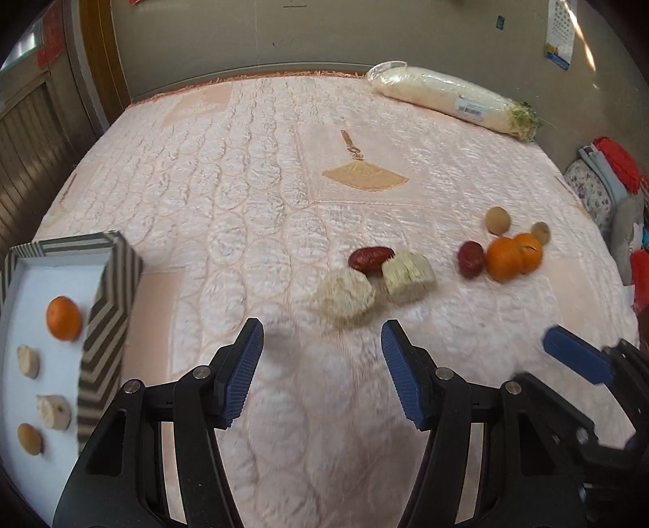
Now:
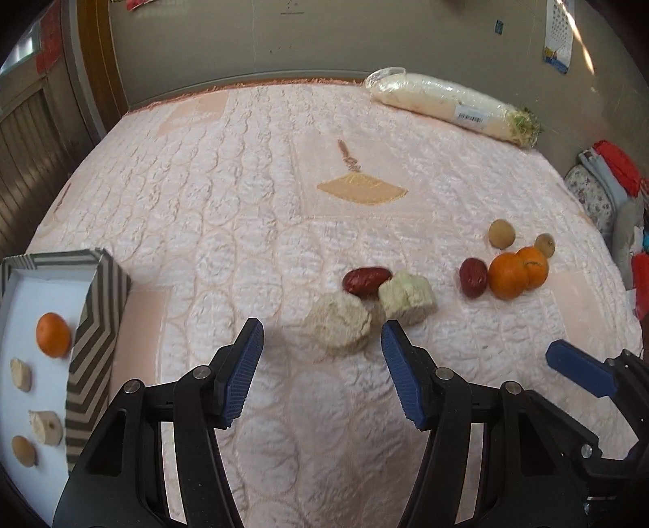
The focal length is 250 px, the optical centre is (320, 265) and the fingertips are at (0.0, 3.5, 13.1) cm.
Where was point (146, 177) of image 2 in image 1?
[154, 166]
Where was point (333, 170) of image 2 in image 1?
[337, 159]
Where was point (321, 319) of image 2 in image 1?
[328, 293]
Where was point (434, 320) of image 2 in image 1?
[434, 298]
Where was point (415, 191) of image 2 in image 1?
[415, 179]
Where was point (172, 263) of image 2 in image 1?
[184, 245]
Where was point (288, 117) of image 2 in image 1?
[292, 108]
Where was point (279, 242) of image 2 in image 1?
[287, 224]
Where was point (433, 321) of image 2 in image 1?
[433, 298]
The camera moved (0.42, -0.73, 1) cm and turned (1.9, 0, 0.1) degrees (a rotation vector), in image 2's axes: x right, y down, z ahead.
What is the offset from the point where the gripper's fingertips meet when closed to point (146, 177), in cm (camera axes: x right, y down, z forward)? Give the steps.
Same point in image 1: (154, 166)
Lens distortion: too large to triangulate
Depth by eye ≈ 20.5 cm
Right of the camera ≈ -18.4 cm
Down from the camera ≈ -9.3 cm
Offset = (right, down, depth) - fingertips = (-18.4, -9.3, 20.5) - (0.0, 3.5, 13.1) = (-18.4, -12.8, 7.4) cm
If I closed now, would that point be between the fingertips? no
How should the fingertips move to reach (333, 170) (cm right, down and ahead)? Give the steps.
Same point in image 1: (337, 159)
Lens distortion: small
Without the rotation = (337, 159) rotated by (-1.9, 0, -0.1) degrees = (337, 169)
Disparity in x = 337 - 333 = 4 px, too small to triangulate
Depth by eye ≈ 21.2 cm
Right of the camera ≈ 1.1 cm
Down from the camera ≈ -8.4 cm
Offset = (right, down, depth) - fingertips = (1.1, -8.4, 21.2) - (0.0, 3.5, 13.1) = (1.1, -11.9, 8.1) cm
If I closed now, would that point be between the fingertips? no
